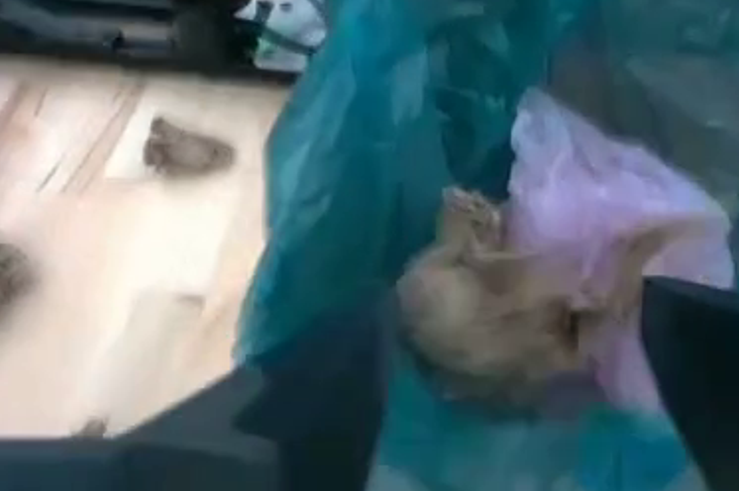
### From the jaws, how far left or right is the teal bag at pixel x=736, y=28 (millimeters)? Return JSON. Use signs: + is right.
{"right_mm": 100}

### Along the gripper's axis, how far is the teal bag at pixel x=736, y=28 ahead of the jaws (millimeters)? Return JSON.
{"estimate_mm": 161}

